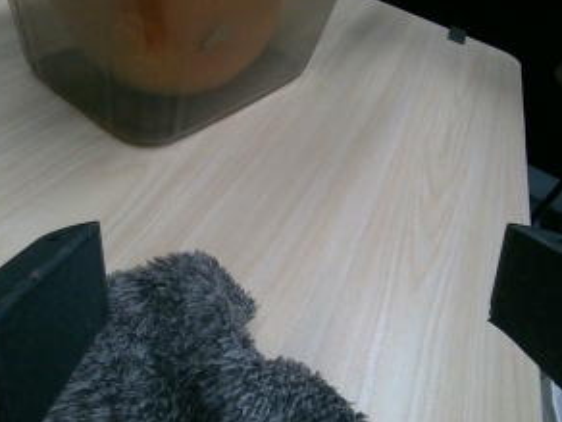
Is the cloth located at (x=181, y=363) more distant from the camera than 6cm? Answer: yes
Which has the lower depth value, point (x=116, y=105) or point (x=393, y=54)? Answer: point (x=116, y=105)
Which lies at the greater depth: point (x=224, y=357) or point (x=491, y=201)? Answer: point (x=491, y=201)
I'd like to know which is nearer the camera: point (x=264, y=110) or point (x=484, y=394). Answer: point (x=484, y=394)
